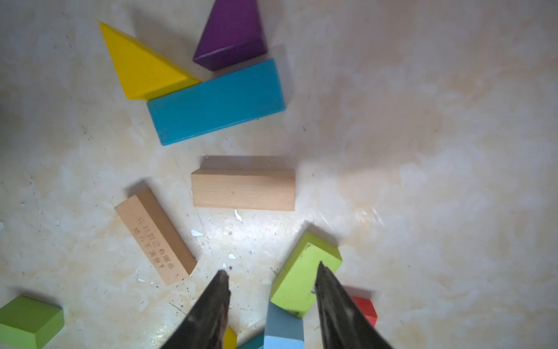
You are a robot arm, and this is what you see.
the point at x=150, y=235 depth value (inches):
6.2
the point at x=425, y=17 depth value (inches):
4.7
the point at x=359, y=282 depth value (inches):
6.5
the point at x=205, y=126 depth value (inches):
5.2
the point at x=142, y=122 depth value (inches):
6.0
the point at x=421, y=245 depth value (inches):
6.0
